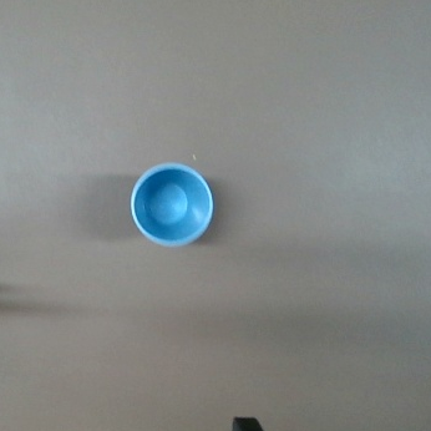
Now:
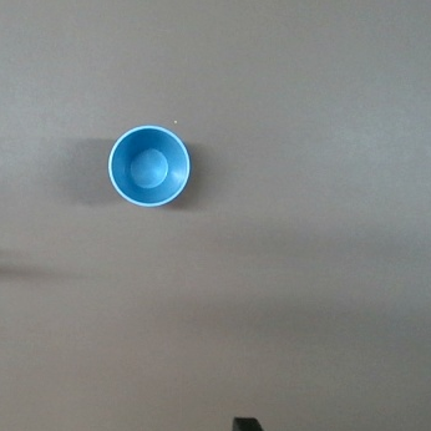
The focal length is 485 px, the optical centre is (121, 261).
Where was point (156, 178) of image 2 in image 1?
[176, 215]
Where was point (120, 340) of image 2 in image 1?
[140, 376]
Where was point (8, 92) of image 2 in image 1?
[26, 130]
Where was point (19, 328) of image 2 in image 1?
[38, 364]
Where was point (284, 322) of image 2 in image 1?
[307, 355]
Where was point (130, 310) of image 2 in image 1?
[150, 346]
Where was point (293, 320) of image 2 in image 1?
[316, 354]
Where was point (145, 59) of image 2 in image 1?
[163, 95]
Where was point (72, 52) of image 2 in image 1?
[91, 90]
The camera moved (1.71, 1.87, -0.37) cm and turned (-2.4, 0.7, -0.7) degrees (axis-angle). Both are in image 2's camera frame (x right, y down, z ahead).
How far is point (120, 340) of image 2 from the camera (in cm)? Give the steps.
Match in image 1: (140, 376)
Lens distortion: small
Corrected for the turn = (140, 376) rotated by (2.4, -0.7, 0.7) degrees = (133, 355)
Disparity in y = 355 - 340 = 15 px
Pixels from centre = 355 - 261 = 94 px
Depth = (focal length · move down - pixels from centre · move ahead) / disparity = (485 · 1.87 - 94 · (-0.37)) / 15 = (906.95 - (-34.78)) / 15 = 941.73 / 15 = 62.8 cm
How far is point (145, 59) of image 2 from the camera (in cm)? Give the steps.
Match in image 1: (163, 95)
Lens distortion: small
Corrected for the turn = (163, 95) rotated by (2.4, -0.7, 0.7) degrees = (160, 73)
Disparity in x = 160 - 145 = 15 px
Pixels from centre = 160 - 121 = 39 px
Depth = (focal length · move right - pixels from centre · move ahead) / disparity = (485 · 1.71 - 39 · (-0.37)) / 15 = (829.35 - (-14.43)) / 15 = 843.78 / 15 = 56.3 cm
